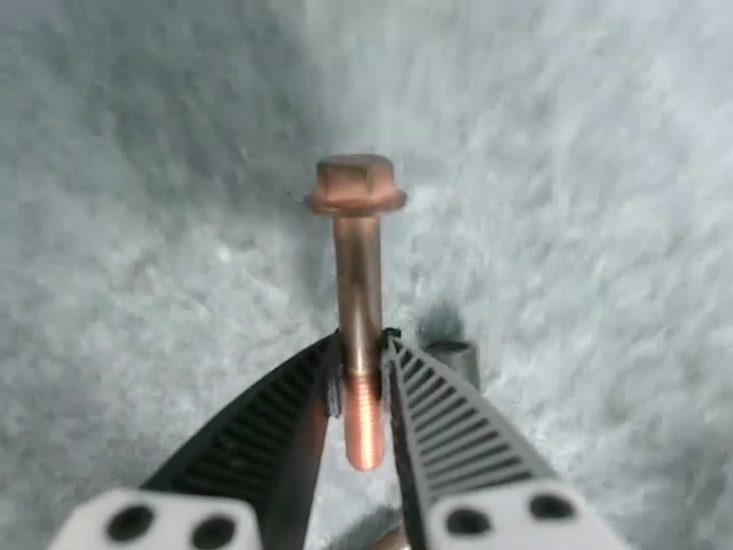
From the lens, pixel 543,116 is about 0.176 meters away.
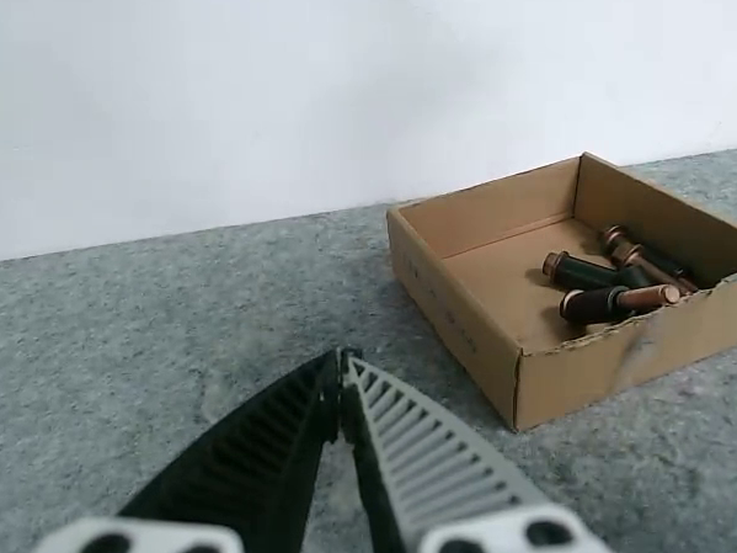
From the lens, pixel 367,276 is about 0.381 meters away.
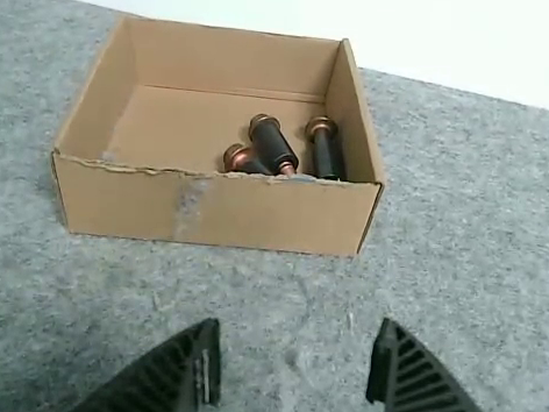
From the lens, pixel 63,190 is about 0.241 meters away.
